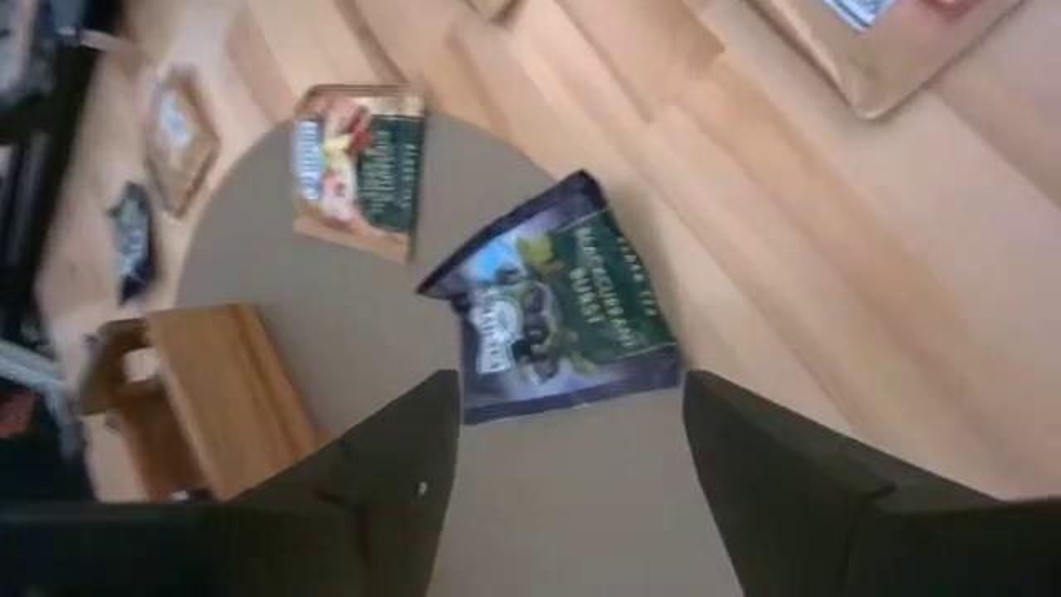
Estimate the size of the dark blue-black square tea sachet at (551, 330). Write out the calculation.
True size ≈ 6.3 cm
Opposite edges: (509, 211), (578, 403)
Apparent size = √((578 − 509)² + (403 − 211)²) = 204 px
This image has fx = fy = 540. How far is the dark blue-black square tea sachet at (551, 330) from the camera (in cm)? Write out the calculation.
Depth = focal length × true size / apparent size = 540 × 6.3 / 204 = 16.7 cm
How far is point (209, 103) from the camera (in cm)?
29.3
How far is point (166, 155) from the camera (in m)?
0.321
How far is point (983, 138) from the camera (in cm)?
10.9
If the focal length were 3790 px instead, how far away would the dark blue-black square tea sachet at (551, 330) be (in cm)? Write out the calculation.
Depth = focal length × true size / apparent size = 3790 × 6.3 / 204 = 117.0 cm
